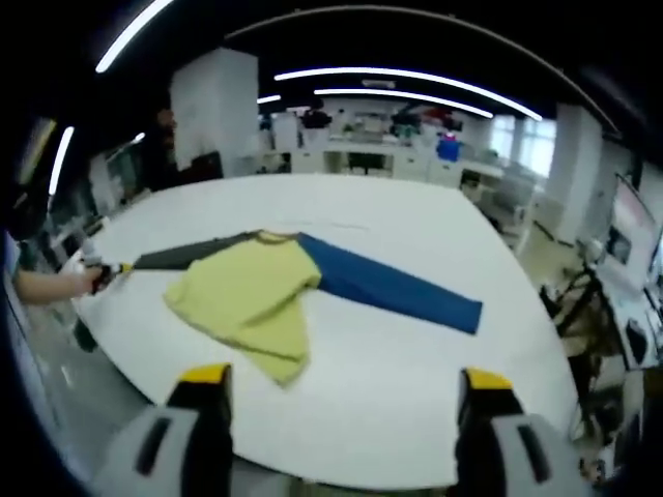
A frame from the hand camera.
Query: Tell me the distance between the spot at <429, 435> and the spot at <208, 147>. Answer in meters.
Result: 3.228 m.
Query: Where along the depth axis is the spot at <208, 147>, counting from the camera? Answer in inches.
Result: 84.4 in.
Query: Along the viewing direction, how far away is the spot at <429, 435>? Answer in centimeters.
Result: 18.7 cm.
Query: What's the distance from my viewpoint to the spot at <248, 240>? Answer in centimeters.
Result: 53.6 cm.
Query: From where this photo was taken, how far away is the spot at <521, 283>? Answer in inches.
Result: 15.8 in.
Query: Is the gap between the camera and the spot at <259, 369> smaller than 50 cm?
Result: Yes.
